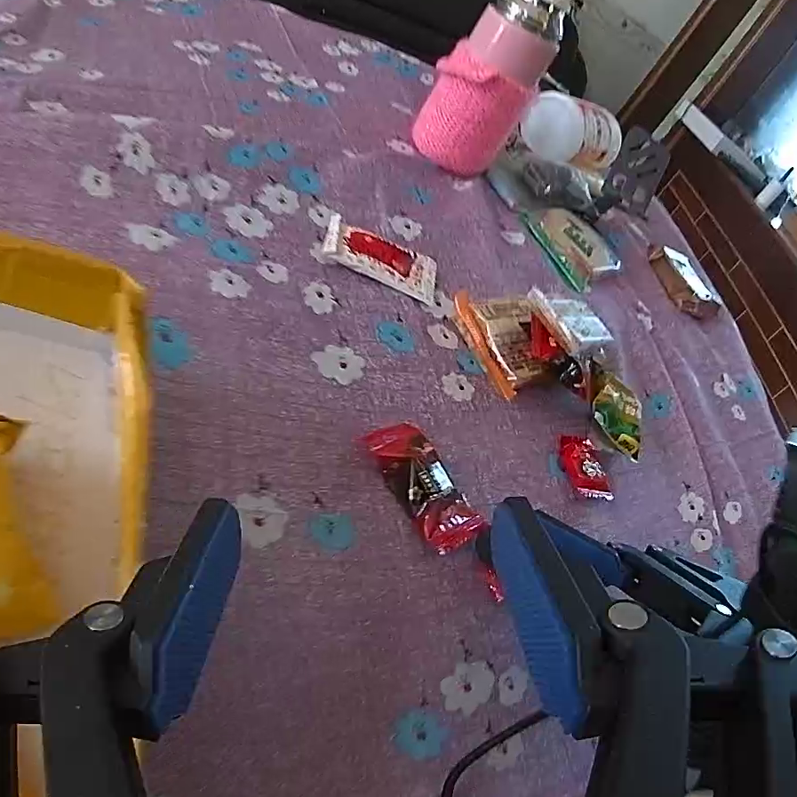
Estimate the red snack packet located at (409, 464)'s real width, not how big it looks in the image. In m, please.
0.024 m
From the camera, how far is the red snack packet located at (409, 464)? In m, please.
0.230 m
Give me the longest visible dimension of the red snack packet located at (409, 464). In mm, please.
63 mm
